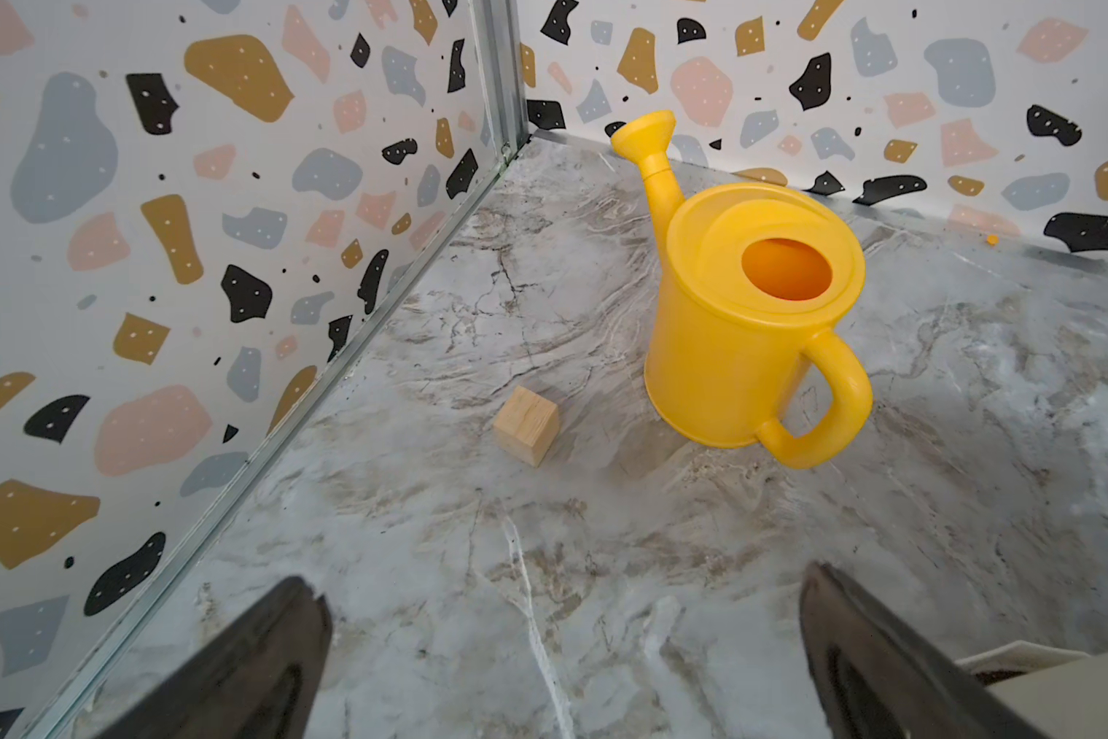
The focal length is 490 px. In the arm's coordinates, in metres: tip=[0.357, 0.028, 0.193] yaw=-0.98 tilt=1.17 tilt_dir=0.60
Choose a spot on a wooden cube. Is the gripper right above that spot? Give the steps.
Wooden cube: at (527, 424)
Where the gripper would land: (571, 696)
Gap right in the picture ≈ -0.024 m
Gap up in the picture ≈ 0.122 m
Picture right, in the arm's axes = (cos(yaw), sin(yaw)) = (cos(-0.98), sin(-0.98)) = (0.557, -0.830)
Picture up, in the arm's axes = (-sin(yaw), cos(yaw)) = (0.830, 0.557)
Move = gap right · picture right + gap up · picture up = -0.024 · (0.557, -0.830) + 0.122 · (0.830, 0.557) = (0.088, 0.088) m
New position = tip + move = (0.357, 0.028) + (0.088, 0.088) = (0.445, 0.116) m
Distance to move = √(0.088² + 0.088²) = 0.124 m
Lined up (within 0.02 m)? 0.124 ≥ 0.02, so no
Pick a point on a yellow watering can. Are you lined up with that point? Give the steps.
Yellow watering can: at (741, 333)
Where the gripper would land: (571, 696)
Gap right in the picture ≈ 0.084 m
Gap up in the picture ≈ 0.121 m
Picture right, in the arm's axes = (cos(yaw), sin(yaw)) = (cos(-0.98), sin(-0.98)) = (0.557, -0.830)
Picture up, in the arm's axes = (-sin(yaw), cos(yaw)) = (0.830, 0.557)
Move = gap right · picture right + gap up · picture up = 0.084 · (0.557, -0.830) + 0.121 · (0.830, 0.557) = (0.147, -0.002) m
New position = tip + move = (0.357, 0.028) + (0.147, -0.002) = (0.504, 0.026) m
Distance to move = √(0.147² + (-0.002)²) = 0.147 m
Lined up (within 0.02 m)? 0.147 ≥ 0.02, so no
